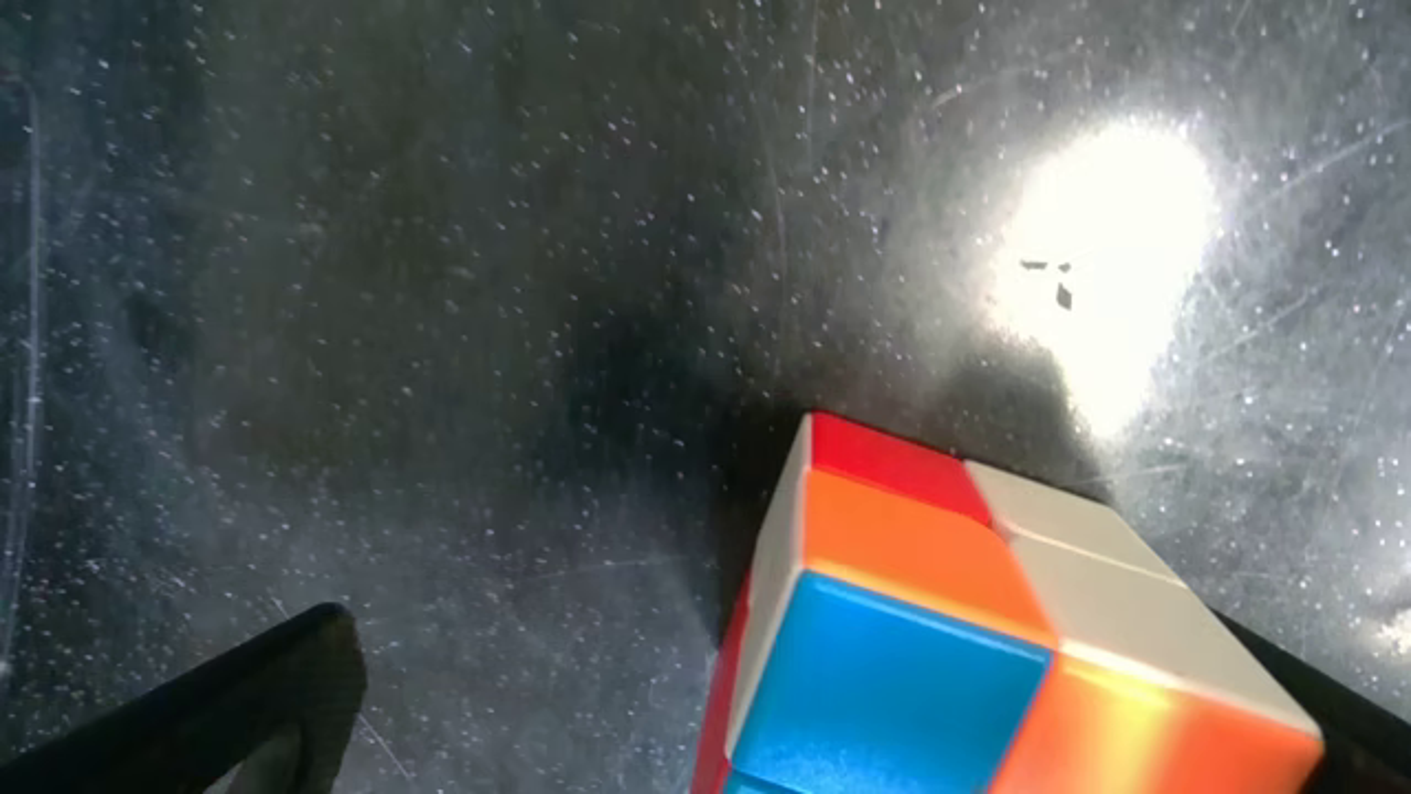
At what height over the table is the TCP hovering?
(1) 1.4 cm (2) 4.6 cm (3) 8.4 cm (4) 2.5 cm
(4)

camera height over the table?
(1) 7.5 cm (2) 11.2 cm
(2)

